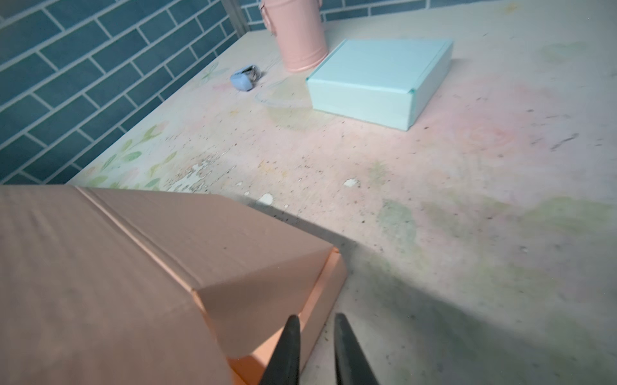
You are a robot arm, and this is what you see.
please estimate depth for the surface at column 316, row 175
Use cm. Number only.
25.6
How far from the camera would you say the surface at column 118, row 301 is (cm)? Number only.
6.5
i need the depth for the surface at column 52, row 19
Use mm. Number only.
430
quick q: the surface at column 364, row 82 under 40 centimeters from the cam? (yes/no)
Yes.
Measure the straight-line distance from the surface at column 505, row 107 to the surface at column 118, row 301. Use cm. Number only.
33.3
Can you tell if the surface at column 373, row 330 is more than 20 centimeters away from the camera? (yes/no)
No.
